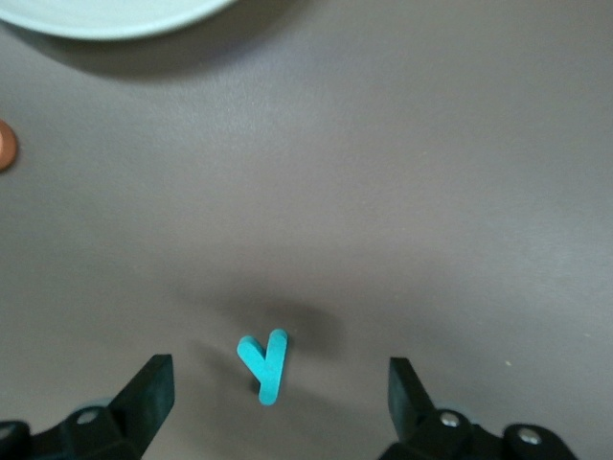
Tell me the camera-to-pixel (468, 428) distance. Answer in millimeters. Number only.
101
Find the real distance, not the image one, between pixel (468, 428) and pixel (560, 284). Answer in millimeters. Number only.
112
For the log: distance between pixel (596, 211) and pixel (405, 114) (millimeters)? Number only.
102
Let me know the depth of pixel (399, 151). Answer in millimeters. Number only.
172
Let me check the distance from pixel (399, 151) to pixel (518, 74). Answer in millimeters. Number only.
65
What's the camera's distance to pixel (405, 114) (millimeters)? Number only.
170
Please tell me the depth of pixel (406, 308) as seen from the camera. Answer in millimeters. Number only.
178
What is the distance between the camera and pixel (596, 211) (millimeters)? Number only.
174
